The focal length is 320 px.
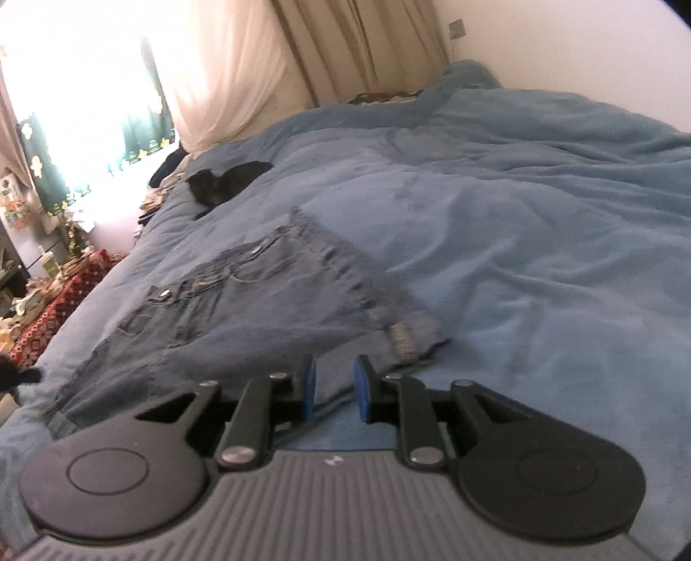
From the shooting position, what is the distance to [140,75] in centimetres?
143.3

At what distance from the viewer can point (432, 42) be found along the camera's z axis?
1.316 m

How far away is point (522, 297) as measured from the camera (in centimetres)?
20.9

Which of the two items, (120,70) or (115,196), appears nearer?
(120,70)

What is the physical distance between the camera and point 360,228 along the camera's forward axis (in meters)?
0.346

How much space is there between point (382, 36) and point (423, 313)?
5.730ft

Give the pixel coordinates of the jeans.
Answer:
(242,311)

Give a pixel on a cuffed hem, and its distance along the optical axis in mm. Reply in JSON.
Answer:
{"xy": [410, 340], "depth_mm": 190}

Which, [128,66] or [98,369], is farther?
[128,66]

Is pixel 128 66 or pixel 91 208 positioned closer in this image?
pixel 128 66

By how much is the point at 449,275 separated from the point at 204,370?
21.4 cm

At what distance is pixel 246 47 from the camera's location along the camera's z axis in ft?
4.417

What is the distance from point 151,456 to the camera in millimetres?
50

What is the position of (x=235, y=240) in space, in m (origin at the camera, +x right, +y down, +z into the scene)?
(-0.179, -0.076, 0.536)

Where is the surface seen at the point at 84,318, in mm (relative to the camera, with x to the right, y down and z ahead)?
(-564, 78, 545)

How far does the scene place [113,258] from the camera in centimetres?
148.1

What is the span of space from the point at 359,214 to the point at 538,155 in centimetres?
48.8

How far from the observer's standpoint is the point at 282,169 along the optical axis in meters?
0.891

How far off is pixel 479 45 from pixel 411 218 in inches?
51.46
